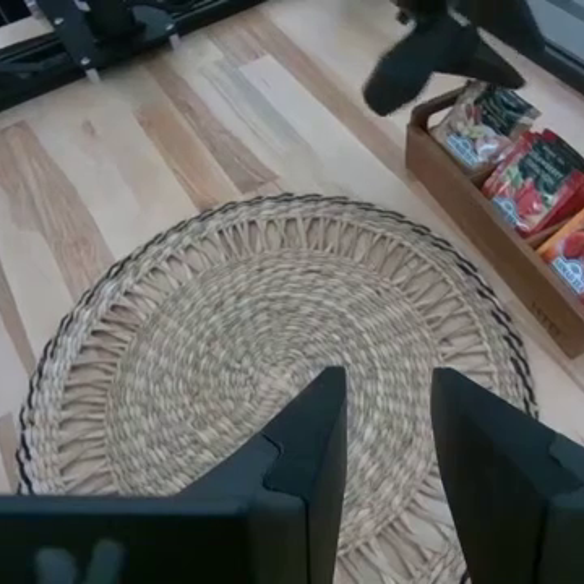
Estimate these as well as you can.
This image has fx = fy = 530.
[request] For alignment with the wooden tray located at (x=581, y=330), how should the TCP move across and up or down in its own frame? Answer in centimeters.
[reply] right: 15.7 cm; down: 9.6 cm
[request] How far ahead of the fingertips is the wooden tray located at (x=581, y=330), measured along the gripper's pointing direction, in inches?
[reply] 9.4 in
